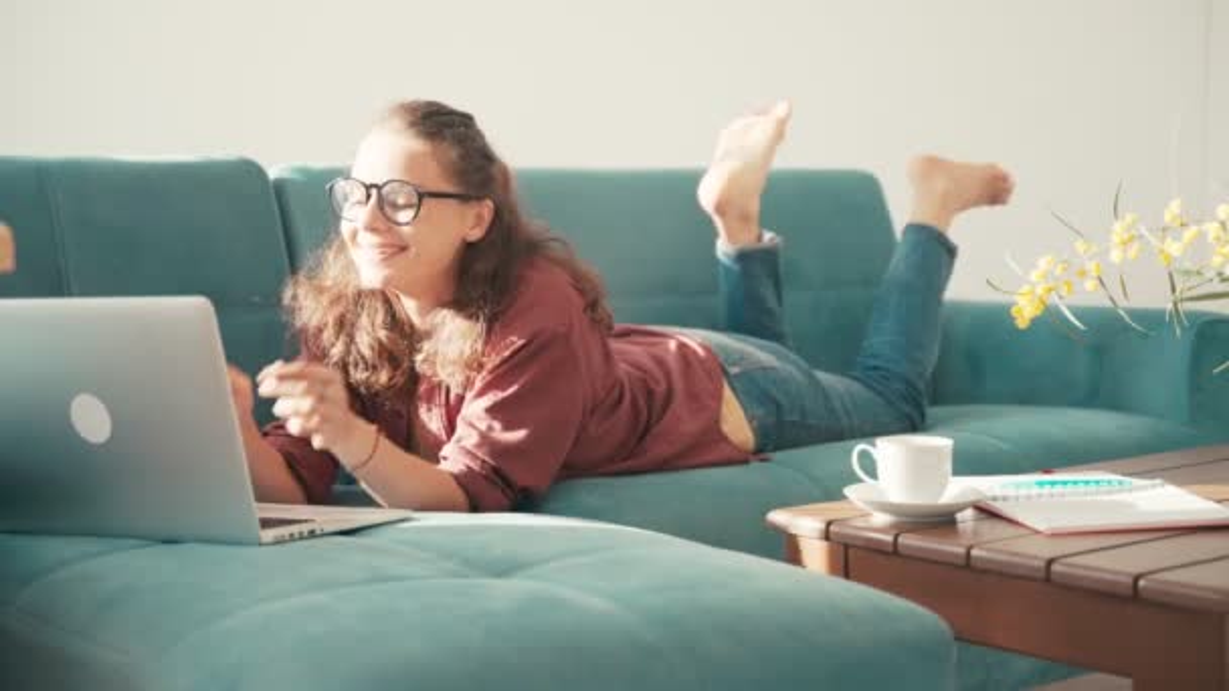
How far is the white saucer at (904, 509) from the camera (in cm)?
257.2
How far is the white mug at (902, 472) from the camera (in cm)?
256.9
